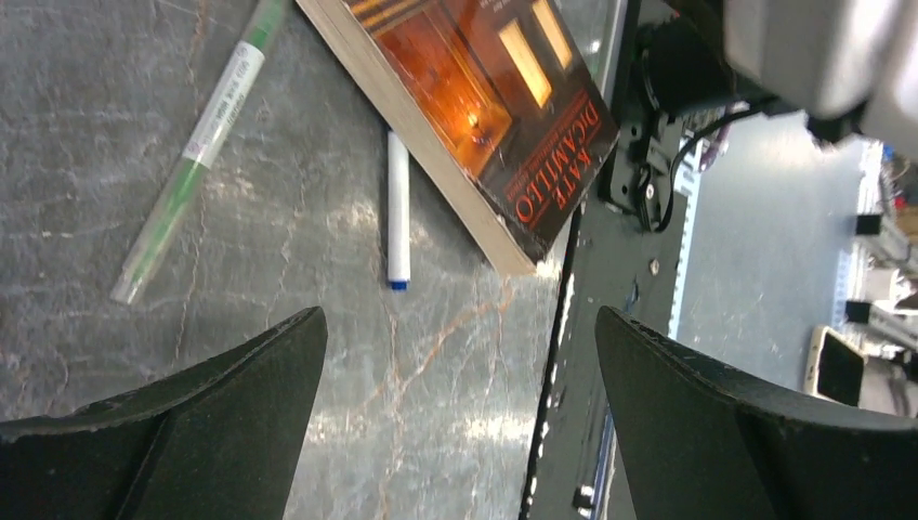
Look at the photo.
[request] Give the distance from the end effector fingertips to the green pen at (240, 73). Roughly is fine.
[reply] 12 cm.
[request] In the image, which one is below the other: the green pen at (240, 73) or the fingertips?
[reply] The fingertips.
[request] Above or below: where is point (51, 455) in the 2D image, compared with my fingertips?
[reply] Below.
